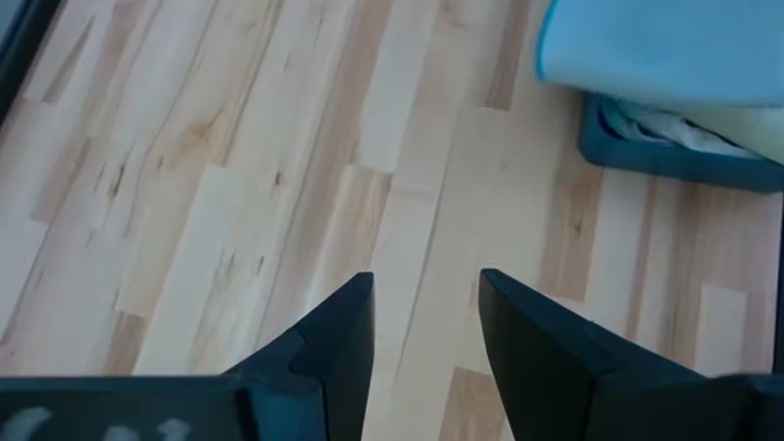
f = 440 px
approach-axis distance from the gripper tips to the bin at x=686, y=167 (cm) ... 24
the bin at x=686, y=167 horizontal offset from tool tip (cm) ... right by 22
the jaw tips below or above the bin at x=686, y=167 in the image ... below
